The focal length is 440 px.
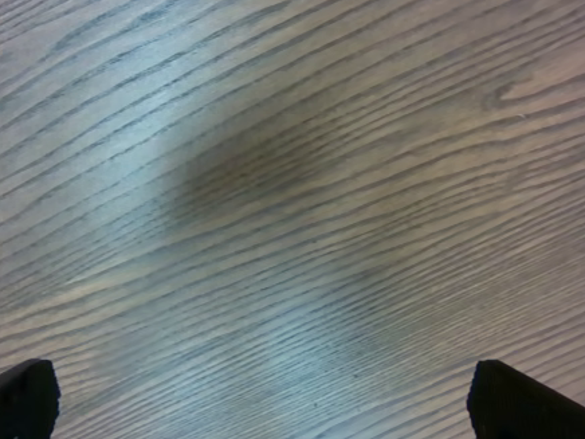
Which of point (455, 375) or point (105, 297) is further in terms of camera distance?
point (455, 375)

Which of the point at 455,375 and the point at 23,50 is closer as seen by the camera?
the point at 23,50

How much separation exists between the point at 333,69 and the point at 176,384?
0.211 metres

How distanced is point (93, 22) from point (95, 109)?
0.042m

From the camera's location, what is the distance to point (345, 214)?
10.17 inches

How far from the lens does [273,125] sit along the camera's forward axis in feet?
0.778

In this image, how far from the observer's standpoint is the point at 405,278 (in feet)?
0.909

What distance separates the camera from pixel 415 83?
245mm

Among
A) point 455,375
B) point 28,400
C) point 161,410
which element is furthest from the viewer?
point 455,375

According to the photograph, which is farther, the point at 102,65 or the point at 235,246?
the point at 235,246

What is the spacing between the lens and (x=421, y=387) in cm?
30.3

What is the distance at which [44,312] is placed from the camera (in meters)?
0.242

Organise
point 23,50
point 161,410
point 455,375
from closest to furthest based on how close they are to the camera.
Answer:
1. point 23,50
2. point 161,410
3. point 455,375

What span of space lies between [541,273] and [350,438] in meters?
0.168

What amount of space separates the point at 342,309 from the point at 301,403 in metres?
0.072

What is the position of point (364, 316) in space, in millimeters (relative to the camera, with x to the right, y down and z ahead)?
(45, 61, 280)

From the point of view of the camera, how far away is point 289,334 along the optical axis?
27.4cm

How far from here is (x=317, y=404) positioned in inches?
11.50

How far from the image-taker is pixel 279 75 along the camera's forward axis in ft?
0.757

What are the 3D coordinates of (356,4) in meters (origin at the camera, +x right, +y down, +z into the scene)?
(0.032, -0.111, 0.228)

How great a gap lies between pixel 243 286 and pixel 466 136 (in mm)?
156

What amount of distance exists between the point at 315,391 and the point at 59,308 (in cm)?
17.0

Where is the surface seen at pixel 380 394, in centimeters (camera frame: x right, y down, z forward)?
(5.9, 11.8, 29.8)
